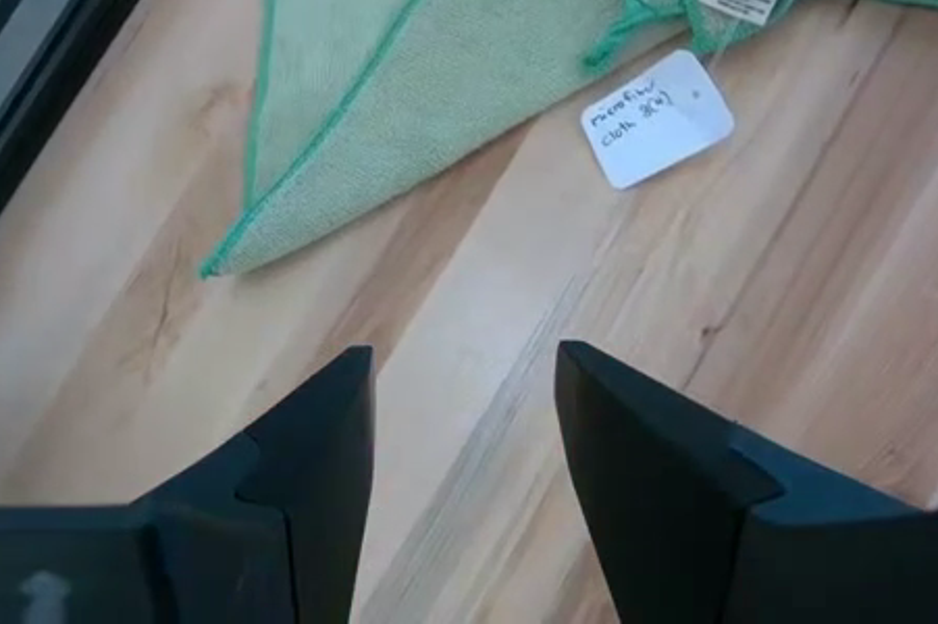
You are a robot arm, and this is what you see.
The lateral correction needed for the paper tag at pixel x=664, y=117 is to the right.
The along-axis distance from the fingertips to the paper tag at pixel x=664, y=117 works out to 6 inches.
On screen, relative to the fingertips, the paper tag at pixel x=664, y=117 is higher.
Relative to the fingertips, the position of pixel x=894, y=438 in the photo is lower.
